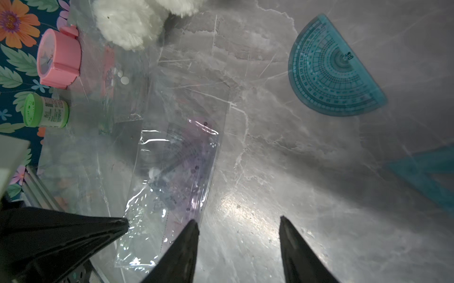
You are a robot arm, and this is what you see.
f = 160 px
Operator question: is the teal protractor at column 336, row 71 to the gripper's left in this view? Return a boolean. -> False
